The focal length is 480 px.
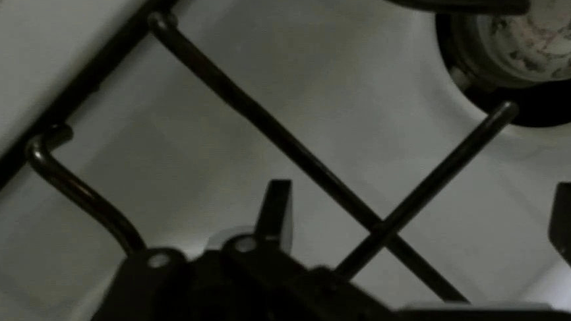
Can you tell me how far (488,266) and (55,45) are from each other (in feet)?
0.701

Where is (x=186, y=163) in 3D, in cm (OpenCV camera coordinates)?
(-4.2, 0.1, 21.4)

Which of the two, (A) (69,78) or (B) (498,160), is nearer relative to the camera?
(A) (69,78)

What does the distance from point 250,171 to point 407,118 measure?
0.074m

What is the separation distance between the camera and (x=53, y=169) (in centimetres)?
16.1

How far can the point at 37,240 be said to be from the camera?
218mm

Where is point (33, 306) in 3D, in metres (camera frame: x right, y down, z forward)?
(-0.110, 0.064, 0.226)

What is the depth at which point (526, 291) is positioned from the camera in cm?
24.0

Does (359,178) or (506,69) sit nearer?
(506,69)

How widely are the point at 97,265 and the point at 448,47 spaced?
0.183 meters

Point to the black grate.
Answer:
(381, 228)

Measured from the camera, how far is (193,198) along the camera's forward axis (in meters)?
0.219

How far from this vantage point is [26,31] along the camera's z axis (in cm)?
17.9

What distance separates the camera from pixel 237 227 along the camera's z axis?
222 millimetres

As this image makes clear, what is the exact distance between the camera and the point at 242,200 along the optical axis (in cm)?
22.0

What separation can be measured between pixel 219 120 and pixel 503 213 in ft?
0.465

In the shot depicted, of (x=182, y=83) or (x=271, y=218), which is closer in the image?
(x=271, y=218)

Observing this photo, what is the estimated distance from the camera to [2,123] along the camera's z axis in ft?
0.612
